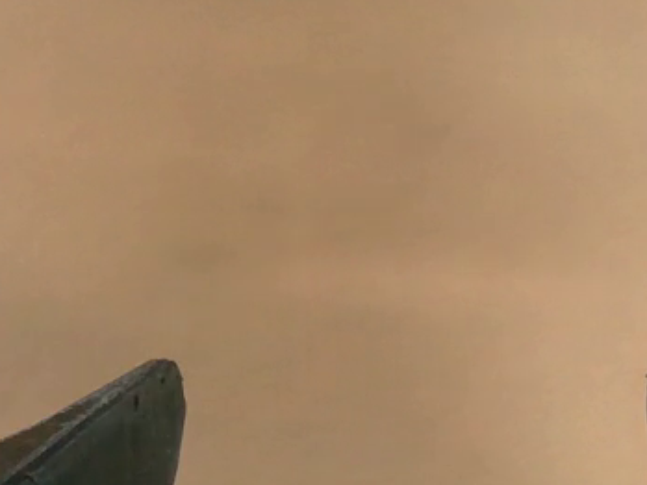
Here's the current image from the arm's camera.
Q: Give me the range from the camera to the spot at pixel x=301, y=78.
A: 10.3 inches
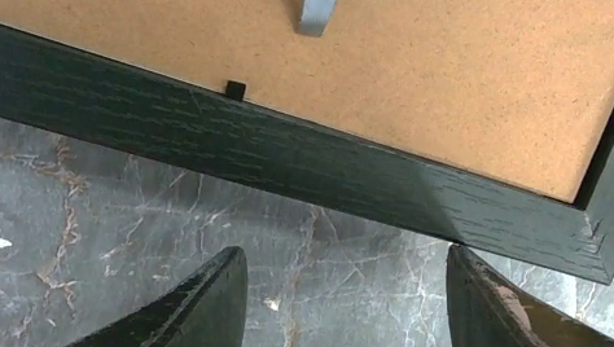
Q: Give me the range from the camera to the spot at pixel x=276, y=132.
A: 5.2 inches
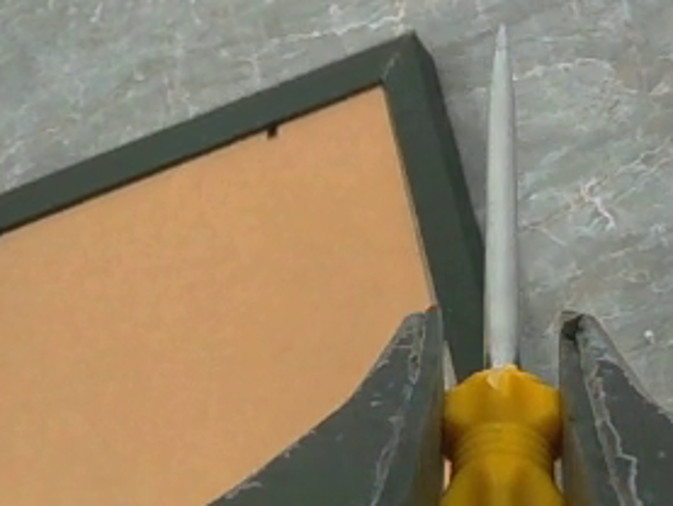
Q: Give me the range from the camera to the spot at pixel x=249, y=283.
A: 17.8 inches
